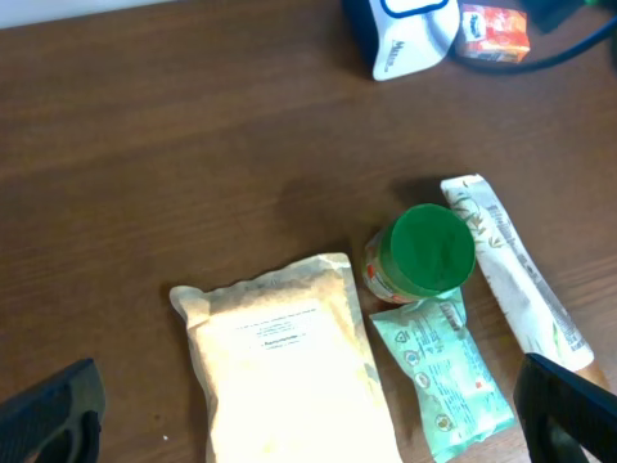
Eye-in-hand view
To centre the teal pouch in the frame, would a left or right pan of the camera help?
right
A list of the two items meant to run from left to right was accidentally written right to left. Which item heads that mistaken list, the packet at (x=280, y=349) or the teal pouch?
the teal pouch
